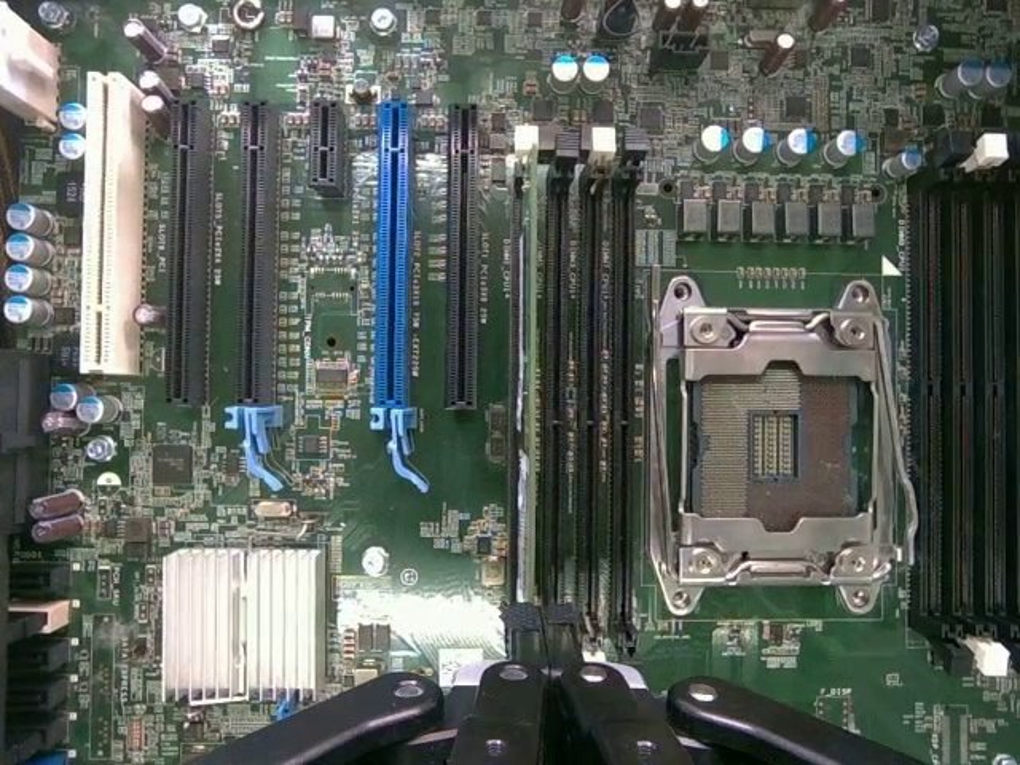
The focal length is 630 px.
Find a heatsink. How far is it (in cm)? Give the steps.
Location: (243, 612)
Edges: (163, 626), (324, 626)
Size in the image = 324 - 163 = 161 px
True size ~ 4.5 cm
Distance = focal length * true size / size in the image = 630 * 4.5 / 161 = 17.6 cm
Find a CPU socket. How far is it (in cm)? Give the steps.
Location: (776, 474)
Edges: (780, 310), (782, 584)
Size in the image = sqrt((782 - 780)**2 + (584 - 310)**2) = 274 px
True size ~ 8.4 cm
Distance = focal length * true size / size in the image = 630 * 8.4 / 274 = 19.3 cm
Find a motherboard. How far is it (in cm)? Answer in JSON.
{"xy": [426, 317], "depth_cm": 19.4}
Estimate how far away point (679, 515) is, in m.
0.190
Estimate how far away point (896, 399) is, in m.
0.198
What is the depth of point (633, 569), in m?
0.192
